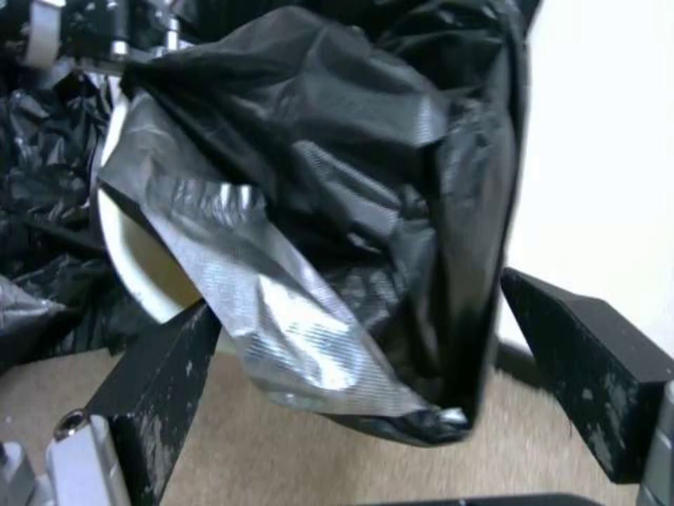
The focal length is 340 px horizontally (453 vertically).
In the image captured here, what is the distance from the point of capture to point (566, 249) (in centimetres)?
49.5

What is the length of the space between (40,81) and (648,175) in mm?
921

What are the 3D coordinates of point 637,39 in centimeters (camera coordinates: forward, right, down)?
(37.4, 33.2, -17.9)

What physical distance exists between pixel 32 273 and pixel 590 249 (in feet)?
2.642

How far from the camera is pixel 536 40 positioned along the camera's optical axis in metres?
0.411

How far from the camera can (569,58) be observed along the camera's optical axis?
1.330 ft

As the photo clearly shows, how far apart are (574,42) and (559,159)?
4.32 inches

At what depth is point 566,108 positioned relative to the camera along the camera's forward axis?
16.79 inches

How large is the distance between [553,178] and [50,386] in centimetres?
70.1

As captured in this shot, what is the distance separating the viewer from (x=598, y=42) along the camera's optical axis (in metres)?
0.389

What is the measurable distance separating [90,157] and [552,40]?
72.1 centimetres

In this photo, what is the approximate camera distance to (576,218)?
473 mm

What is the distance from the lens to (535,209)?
49.2 cm

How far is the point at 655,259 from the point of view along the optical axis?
17.81 inches

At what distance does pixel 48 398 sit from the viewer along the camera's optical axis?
428mm

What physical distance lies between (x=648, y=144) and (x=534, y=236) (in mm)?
151

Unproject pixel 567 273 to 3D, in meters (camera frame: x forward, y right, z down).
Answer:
(0.508, 0.346, 0.023)

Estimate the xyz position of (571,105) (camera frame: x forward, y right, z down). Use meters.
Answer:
(0.423, 0.293, -0.140)
